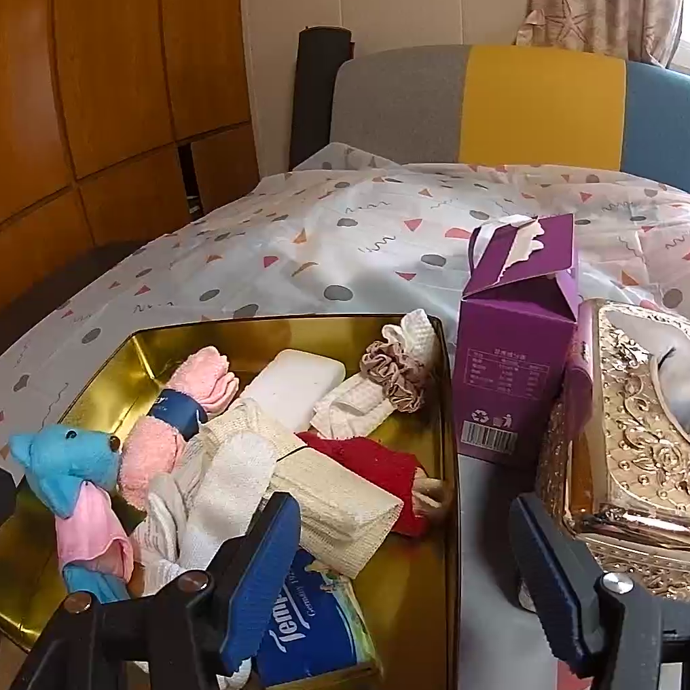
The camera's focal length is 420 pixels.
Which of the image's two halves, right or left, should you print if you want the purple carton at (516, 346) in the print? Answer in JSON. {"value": "right"}
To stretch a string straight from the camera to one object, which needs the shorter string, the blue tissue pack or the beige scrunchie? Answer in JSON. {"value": "the blue tissue pack"}
